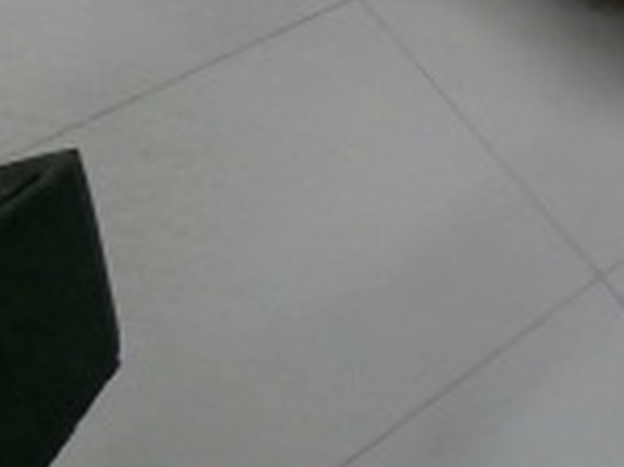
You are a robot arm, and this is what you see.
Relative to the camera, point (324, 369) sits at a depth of 18.3 cm.
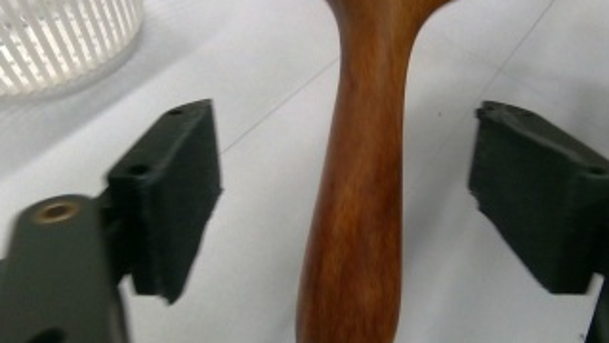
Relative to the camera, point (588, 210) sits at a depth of 7.7 cm.
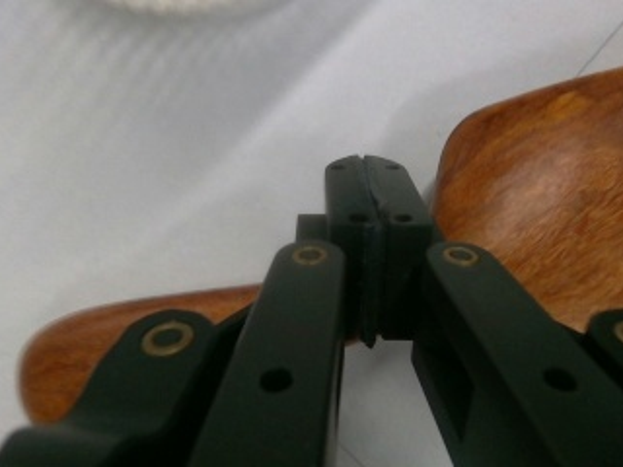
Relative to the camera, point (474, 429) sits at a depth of 6.2 cm.
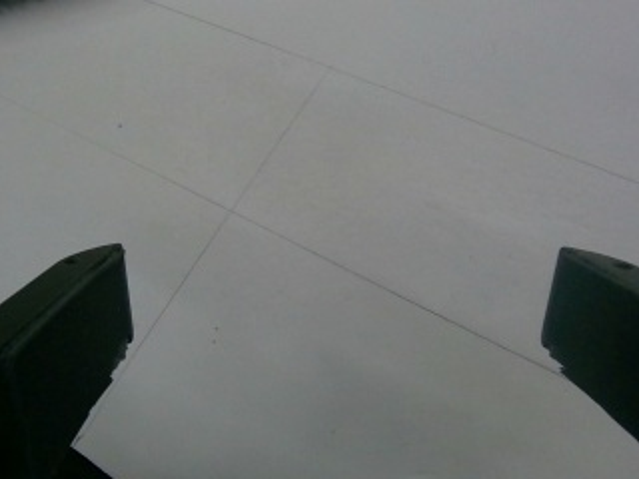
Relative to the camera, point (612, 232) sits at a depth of 18.6 cm.
